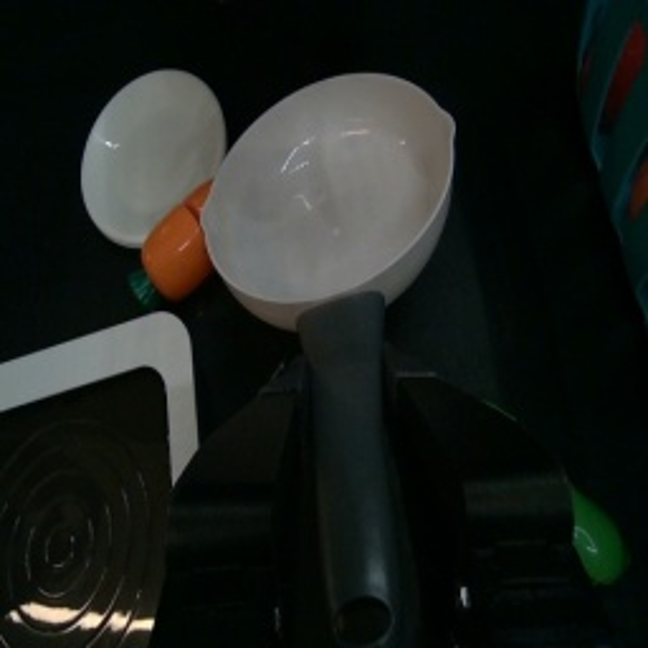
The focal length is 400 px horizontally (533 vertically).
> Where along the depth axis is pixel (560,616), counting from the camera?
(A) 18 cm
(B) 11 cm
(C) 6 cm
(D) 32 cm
C
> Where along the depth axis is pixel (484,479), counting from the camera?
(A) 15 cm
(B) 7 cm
B
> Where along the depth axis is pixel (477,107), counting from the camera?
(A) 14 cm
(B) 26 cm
B
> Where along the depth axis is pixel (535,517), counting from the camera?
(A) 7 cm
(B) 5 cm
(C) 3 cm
A
